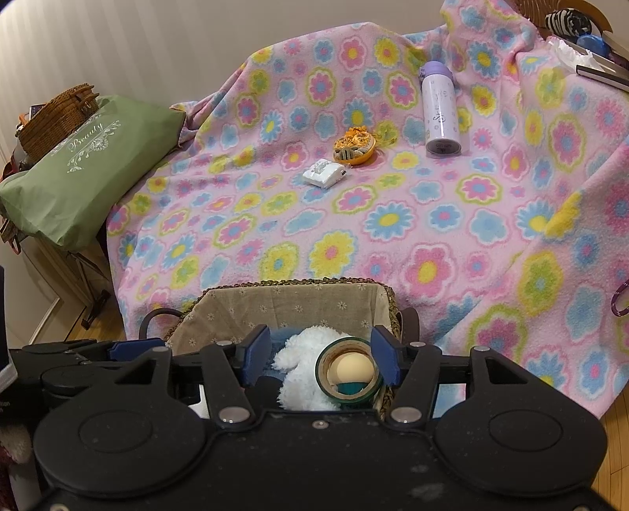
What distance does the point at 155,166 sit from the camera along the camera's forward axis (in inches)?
24.13

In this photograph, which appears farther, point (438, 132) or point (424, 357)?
point (438, 132)

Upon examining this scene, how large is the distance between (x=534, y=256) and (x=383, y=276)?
0.507 ft

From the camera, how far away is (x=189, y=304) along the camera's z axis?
0.371m

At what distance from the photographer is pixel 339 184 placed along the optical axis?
18.30 inches

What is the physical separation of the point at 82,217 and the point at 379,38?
26.29 inches

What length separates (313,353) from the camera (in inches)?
9.57

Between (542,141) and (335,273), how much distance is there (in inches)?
12.29

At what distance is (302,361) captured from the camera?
236 millimetres

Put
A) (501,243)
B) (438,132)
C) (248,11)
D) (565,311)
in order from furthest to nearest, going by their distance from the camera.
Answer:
(248,11) > (438,132) > (501,243) > (565,311)

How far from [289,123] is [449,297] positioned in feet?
1.556

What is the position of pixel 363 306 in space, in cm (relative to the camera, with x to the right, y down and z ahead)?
(4.3, 4.9, 29.7)

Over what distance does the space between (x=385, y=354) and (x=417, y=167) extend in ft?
1.363

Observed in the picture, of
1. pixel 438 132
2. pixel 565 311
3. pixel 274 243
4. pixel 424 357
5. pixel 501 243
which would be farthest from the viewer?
pixel 438 132

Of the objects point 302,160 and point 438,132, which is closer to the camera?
point 438,132

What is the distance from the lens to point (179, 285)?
1.257 ft

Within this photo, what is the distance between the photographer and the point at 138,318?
0.398m

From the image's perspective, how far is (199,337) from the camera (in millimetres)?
317

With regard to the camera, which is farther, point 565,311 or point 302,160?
point 302,160

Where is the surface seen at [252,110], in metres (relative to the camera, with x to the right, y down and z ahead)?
(-0.152, -0.329, 0.576)

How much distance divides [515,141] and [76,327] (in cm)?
217.4

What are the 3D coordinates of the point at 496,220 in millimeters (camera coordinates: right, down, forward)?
(202, -45, 295)

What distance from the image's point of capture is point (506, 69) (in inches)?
13.16
